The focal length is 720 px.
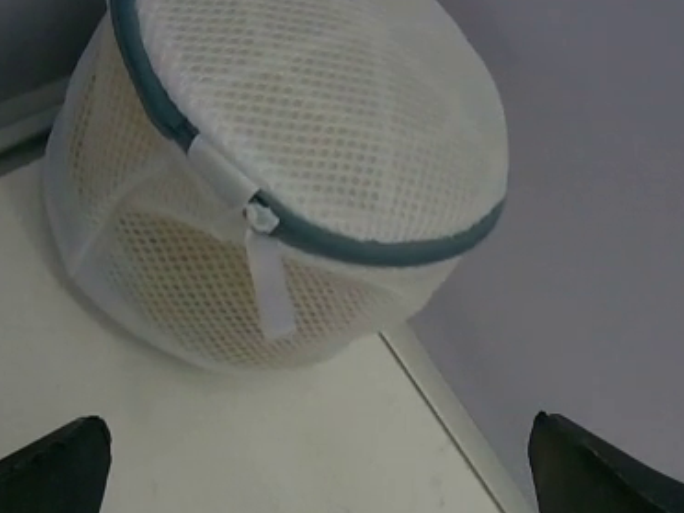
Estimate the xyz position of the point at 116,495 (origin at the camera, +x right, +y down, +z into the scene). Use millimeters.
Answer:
(-94, 100, 294)

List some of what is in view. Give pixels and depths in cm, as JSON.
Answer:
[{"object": "beige mass", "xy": [182, 263], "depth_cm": 26.4}, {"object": "laundry bag", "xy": [304, 91], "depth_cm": 24.6}]

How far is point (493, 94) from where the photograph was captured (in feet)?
1.005

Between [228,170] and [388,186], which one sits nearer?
[228,170]

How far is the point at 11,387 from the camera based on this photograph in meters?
0.285

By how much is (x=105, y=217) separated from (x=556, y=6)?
198mm

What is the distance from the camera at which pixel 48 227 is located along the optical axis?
0.315m

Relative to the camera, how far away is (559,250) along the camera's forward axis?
13.77 inches

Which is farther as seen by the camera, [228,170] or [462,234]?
[462,234]

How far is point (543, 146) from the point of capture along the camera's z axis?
33.1 centimetres

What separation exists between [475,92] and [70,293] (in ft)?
0.629

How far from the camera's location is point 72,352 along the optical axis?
30.4cm

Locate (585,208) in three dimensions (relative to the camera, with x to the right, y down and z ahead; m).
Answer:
(0.113, -0.022, 0.332)

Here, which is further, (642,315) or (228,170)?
(642,315)

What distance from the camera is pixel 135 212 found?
0.257m

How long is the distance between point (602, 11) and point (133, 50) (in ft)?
0.595

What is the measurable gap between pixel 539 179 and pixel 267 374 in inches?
6.39

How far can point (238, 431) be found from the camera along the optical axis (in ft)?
1.104
